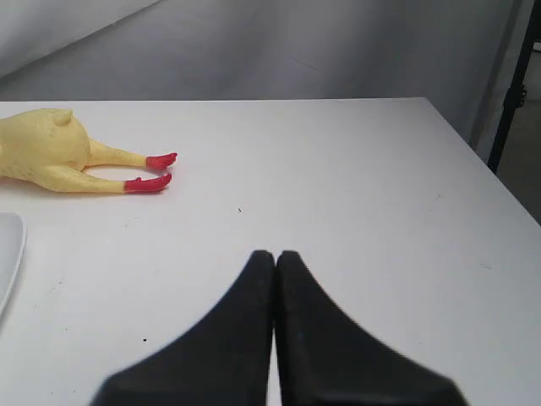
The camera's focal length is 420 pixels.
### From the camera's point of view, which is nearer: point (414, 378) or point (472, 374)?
point (414, 378)

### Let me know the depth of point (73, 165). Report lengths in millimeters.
455 mm

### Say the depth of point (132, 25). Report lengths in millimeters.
764 mm

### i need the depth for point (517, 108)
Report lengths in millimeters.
920 mm

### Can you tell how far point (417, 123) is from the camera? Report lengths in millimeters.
608 mm

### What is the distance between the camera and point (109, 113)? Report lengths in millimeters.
619 mm

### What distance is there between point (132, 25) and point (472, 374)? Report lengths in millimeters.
744 mm

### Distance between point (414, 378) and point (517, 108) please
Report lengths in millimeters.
1028 mm

